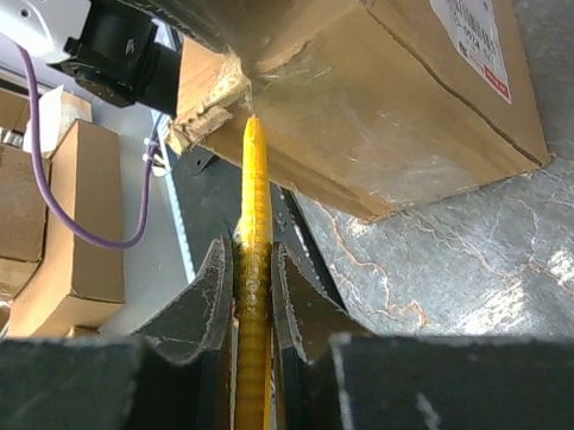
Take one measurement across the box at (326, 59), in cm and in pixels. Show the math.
True span ≈ 16.8 cm
Opposite edges: (183, 59), (524, 59)
Span in pixels = 524 − 183 = 341 px
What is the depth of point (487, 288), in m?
0.220
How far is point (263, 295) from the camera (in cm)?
12.0
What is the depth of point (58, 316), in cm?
48.0
